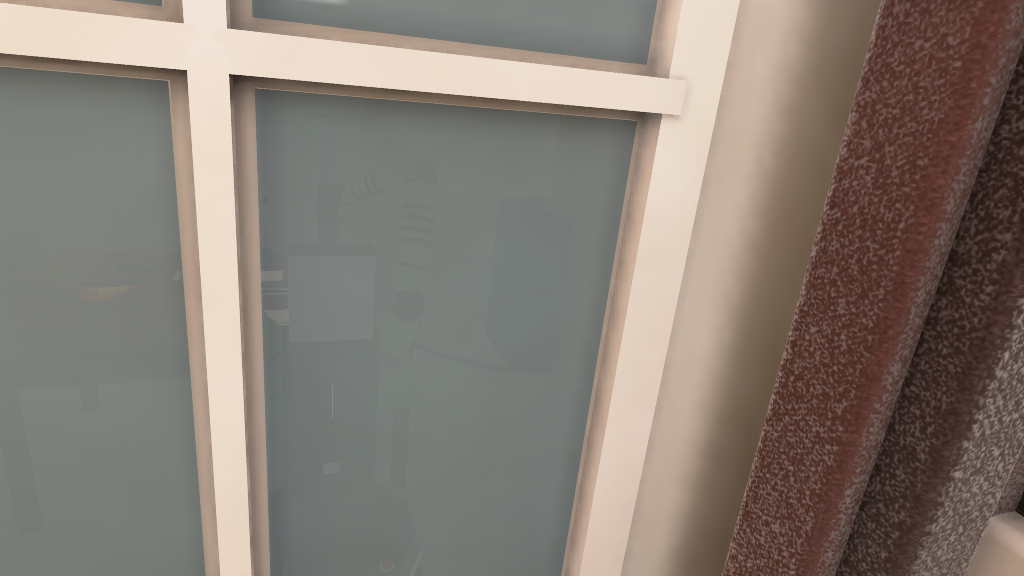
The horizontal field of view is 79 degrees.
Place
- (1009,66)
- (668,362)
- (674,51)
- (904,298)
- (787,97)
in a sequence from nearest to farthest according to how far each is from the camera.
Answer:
1. (1009,66)
2. (904,298)
3. (674,51)
4. (787,97)
5. (668,362)

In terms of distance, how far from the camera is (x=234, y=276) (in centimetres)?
59.2

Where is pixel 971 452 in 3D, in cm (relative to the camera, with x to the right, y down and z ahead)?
(43.7, 15.7, 59.4)

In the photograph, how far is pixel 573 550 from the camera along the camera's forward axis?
0.919m

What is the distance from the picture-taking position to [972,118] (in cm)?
53.4

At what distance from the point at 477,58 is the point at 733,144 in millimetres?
360

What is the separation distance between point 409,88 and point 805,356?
50.9cm

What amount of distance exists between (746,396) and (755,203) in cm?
30.2

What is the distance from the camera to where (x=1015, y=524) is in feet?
2.520

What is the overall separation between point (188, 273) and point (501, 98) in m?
0.356

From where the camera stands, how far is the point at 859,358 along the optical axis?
2.063ft

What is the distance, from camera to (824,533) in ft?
2.242

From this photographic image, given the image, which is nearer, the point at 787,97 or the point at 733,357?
the point at 787,97

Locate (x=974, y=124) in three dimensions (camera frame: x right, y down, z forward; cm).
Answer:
(39.7, -14.0, 53.6)

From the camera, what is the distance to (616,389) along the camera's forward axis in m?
0.802

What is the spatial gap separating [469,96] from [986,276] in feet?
1.673

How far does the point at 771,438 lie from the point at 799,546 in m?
0.120

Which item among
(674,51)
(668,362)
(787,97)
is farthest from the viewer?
(668,362)

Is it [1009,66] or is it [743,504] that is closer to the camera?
[1009,66]

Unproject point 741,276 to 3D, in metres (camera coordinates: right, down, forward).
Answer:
(0.314, -0.016, 0.856)

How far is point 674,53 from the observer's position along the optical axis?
0.665 metres

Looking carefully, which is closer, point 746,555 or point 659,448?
point 746,555

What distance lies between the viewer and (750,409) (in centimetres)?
95.5
